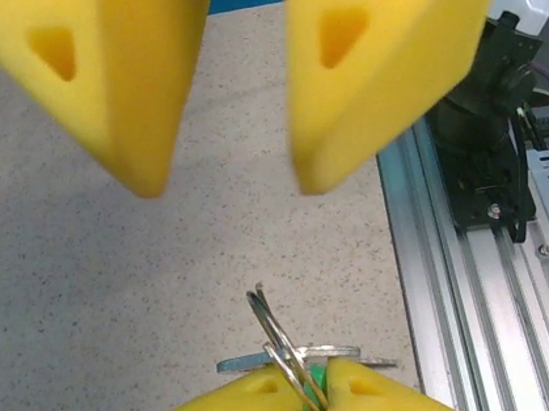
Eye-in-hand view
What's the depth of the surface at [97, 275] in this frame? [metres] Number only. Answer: 0.485
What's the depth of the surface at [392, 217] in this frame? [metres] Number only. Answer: 0.453
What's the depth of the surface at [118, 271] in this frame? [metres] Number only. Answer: 0.482
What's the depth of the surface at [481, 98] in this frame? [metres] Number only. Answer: 0.369
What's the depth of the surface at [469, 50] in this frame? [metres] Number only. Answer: 0.066
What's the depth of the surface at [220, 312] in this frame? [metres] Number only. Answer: 0.440
